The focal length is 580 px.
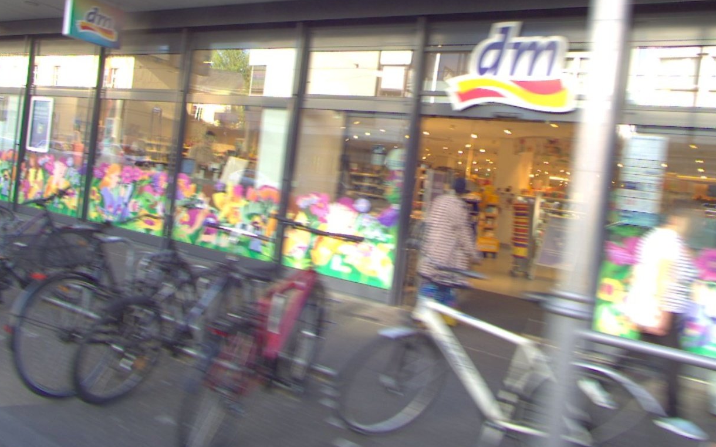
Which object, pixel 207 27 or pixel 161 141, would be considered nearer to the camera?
pixel 207 27

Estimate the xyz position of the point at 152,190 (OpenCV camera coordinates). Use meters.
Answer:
(-3.10, -0.48, 8.79)

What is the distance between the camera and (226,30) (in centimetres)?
802

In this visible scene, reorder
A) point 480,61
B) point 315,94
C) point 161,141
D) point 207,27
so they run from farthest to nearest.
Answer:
1. point 161,141
2. point 207,27
3. point 315,94
4. point 480,61

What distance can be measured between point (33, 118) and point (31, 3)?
2.36 m

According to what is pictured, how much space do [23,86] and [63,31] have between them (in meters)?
1.56

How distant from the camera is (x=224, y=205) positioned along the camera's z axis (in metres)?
8.03

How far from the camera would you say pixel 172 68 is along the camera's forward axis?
10687mm

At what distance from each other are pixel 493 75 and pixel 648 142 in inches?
63.7

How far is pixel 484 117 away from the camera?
601 cm

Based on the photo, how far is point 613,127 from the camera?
2183 millimetres

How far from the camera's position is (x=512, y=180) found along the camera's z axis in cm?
1560

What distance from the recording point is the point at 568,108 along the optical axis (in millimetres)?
5495

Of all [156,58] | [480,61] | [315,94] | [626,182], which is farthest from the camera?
[156,58]

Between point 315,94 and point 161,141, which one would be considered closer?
point 315,94

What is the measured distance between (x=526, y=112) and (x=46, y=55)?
879 centimetres

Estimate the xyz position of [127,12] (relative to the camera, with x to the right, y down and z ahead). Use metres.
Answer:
(-3.55, -3.14, 8.86)

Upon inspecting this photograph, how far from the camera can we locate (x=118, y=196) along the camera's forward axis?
9236 millimetres

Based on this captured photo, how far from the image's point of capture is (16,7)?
9463mm

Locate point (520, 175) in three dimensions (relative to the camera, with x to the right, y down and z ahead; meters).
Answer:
(4.39, -1.25, 15.47)

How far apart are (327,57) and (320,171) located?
149cm

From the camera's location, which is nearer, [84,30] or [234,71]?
[84,30]

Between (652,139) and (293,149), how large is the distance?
13.4 feet
